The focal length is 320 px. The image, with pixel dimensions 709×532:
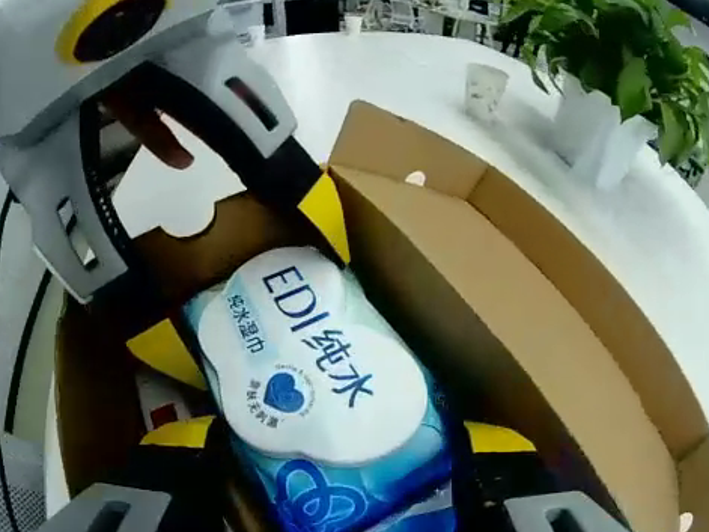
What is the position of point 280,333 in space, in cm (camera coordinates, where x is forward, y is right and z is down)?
(12.2, -2.9, 2.7)

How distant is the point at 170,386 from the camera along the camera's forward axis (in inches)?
5.39

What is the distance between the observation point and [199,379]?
0.375ft

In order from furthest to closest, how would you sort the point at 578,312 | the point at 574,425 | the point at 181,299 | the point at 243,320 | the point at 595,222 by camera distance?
the point at 595,222
the point at 578,312
the point at 181,299
the point at 243,320
the point at 574,425

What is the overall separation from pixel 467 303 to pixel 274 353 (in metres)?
0.073

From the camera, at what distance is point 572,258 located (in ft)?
0.633

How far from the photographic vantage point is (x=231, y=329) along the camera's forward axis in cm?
12.3

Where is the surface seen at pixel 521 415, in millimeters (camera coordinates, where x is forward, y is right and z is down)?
(90, 58, 50)

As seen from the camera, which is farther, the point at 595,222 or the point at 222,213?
the point at 595,222

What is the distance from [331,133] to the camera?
1.230 feet

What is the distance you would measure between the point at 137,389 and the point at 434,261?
16.0 centimetres

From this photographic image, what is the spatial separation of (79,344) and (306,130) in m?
0.355

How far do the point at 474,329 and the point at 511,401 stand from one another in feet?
0.096

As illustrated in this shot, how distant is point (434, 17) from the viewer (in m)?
3.762

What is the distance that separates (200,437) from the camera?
0.078m

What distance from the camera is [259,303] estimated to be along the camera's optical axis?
0.433 feet

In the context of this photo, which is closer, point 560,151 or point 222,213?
point 222,213
